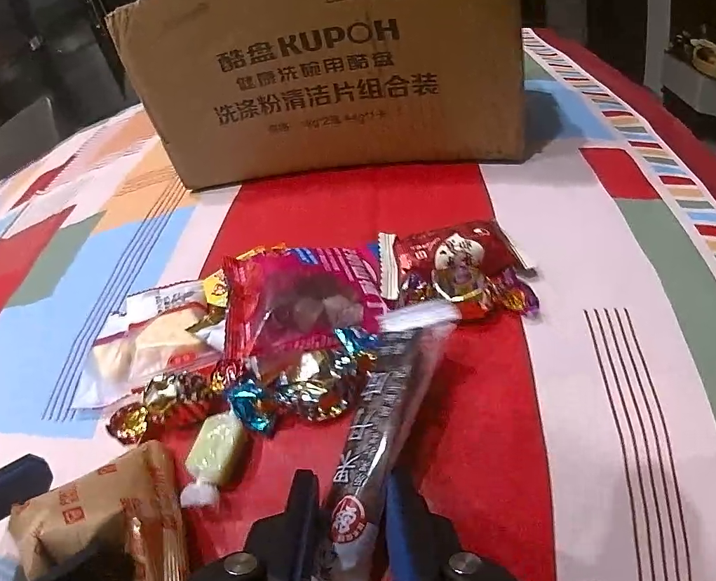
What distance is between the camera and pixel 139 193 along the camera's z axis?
13.31 inches

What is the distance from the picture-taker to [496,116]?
0.22 m

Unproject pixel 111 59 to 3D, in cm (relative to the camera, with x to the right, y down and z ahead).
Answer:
(-93.5, -95.1, 131.8)

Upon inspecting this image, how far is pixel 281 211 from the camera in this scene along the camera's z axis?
254mm

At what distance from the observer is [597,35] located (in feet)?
7.96

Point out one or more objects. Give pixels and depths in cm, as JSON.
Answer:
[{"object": "box", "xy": [338, 64], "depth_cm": 21.6}, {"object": "light green candy", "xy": [215, 453], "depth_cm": 13.6}, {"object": "long dark snack stick", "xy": [387, 415], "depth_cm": 12.1}]

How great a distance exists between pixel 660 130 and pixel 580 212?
0.15 metres

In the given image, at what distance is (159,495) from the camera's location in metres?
0.12

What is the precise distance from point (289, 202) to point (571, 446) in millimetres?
204

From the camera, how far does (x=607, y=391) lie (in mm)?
134

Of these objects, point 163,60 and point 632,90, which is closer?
point 163,60

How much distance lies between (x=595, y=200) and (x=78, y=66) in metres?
1.91

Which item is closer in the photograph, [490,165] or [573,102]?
[490,165]

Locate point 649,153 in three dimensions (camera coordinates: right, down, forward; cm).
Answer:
(19.8, -10.3, 23.9)

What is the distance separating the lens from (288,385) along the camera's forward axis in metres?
0.14

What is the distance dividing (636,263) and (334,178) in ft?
0.59

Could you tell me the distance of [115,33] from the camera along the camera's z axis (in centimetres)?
20.4

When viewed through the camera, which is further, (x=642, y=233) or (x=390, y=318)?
(x=642, y=233)
